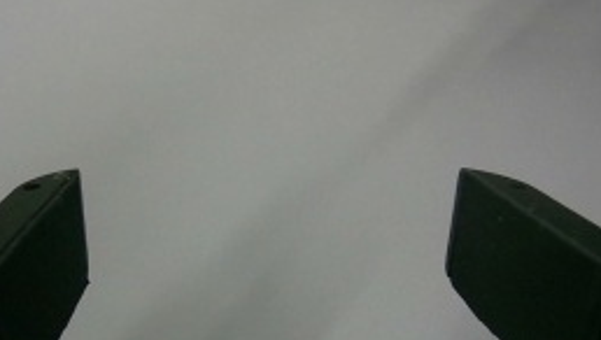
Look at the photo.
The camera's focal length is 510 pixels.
Is the point at (66, 185) nearer to the camera than the point at (471, 147), or the other way round?
Answer: point at (66, 185)
Is the point at (534, 287) nearer to the camera than the point at (196, 215), or the other way round?
Answer: point at (534, 287)
Is the point at (515, 154) nearer to the camera than the point at (243, 257), or the other way round?
Answer: point at (243, 257)
What's the range from the camera to the point at (450, 338), in mm? No need to be exact. Just the number.
Answer: 177
Kindly provide the distance between the point at (243, 257) and the point at (196, 215). Give it in mm. No need to be exact. Just the number.
Answer: 23
If you measured straight from the point at (471, 147) to the point at (66, 185) with a ruler, what would you get, in mm? No need to be exact. Just the number.
Answer: 183
Not the pixel distance, the real one: how far is the point at (450, 338) from the point at (534, 287), in mm? No need to be exact. Just the number.
Answer: 99
